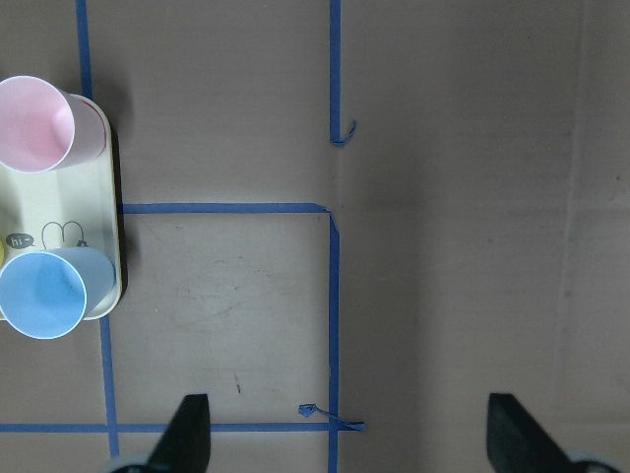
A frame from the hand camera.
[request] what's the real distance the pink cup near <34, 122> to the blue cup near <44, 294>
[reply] 6.4 inches
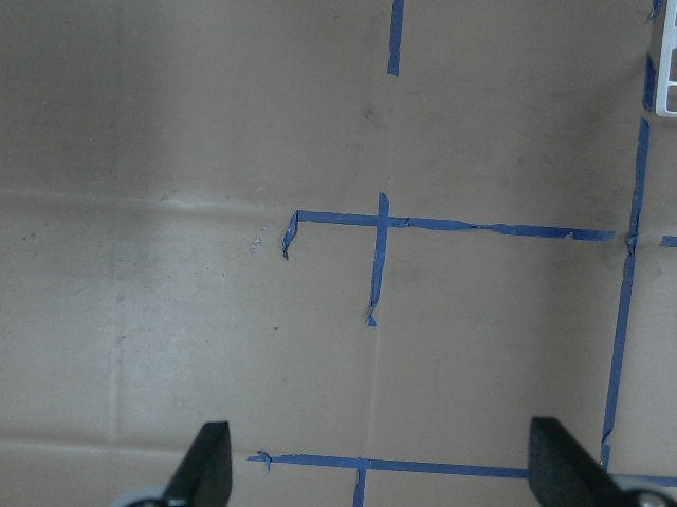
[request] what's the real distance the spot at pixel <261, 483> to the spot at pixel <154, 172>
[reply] 12.7 inches
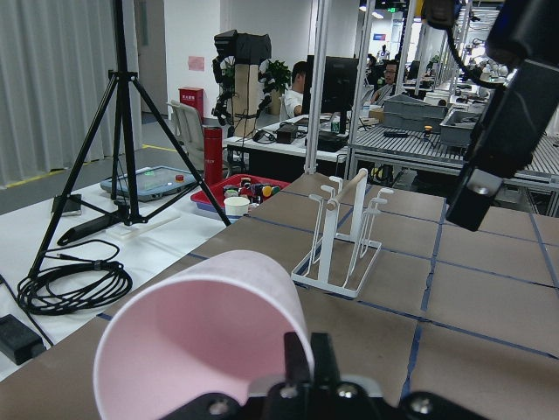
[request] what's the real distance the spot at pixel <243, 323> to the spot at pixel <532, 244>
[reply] 40.0 inches
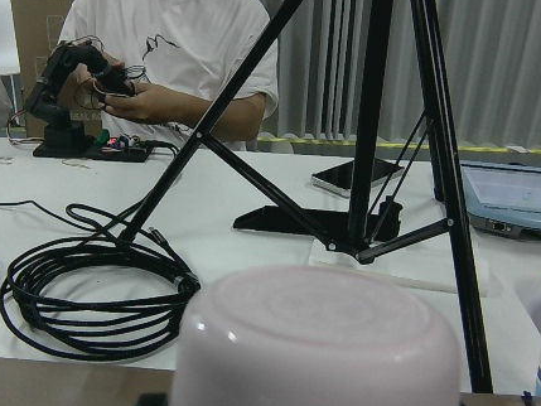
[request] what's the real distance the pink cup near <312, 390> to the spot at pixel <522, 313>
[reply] 24.3 inches
